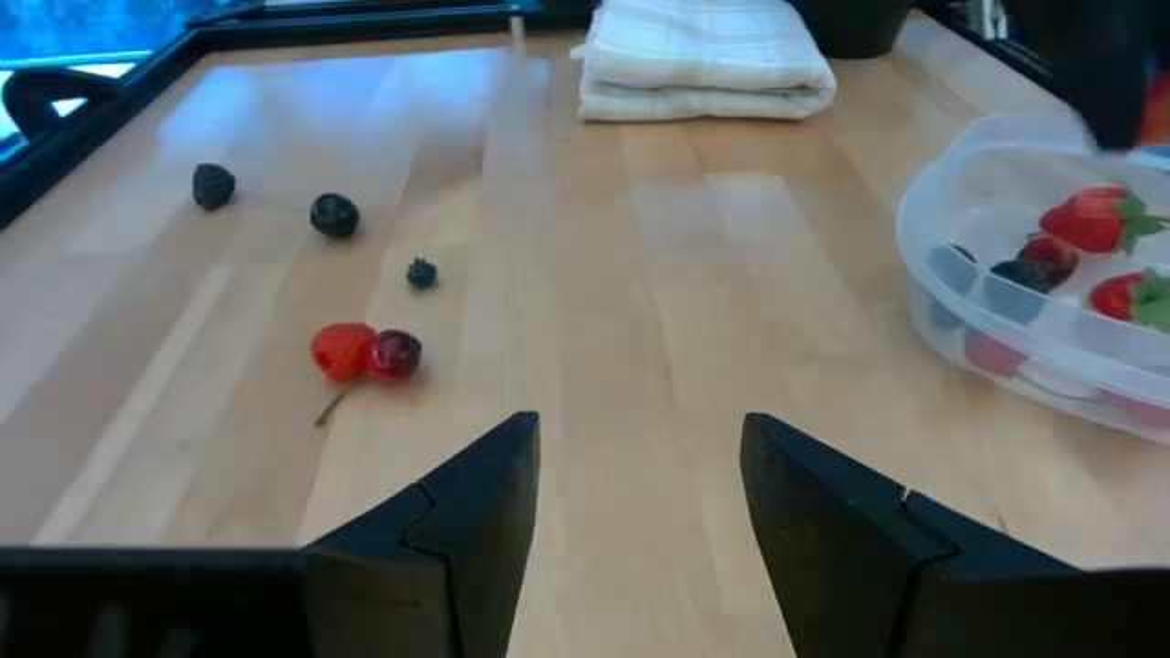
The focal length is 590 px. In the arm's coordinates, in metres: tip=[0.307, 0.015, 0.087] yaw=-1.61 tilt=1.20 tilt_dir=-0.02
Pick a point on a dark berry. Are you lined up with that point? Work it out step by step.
Dark berry: pixel (335, 216)
Where the gripper would land if it went straight down: (641, 645)
Offset right in the image ≈ -0.152 m
Offset up in the image ≈ 0.212 m
Image right, in the arm's axes = (cos(yaw), sin(yaw)) = (cos(-1.61), sin(-1.61)) = (-0.039, -0.999)
Image up, in the arm's axes = (-sin(yaw), cos(yaw)) = (0.999, -0.039)
Move = offset right * image right + offset up * image up = -0.152 * (-0.039, -0.999) + 0.212 * (0.999, -0.039) = (0.218, 0.144) m
Target = tip + move = (0.307, 0.015) + (0.218, 0.144) = (0.525, 0.159) m
Length of the move = sqrt(0.218^2 + 0.144^2) = 0.261 m
Lined up (within 0.02 m)? 0.261 >= 0.02, so no
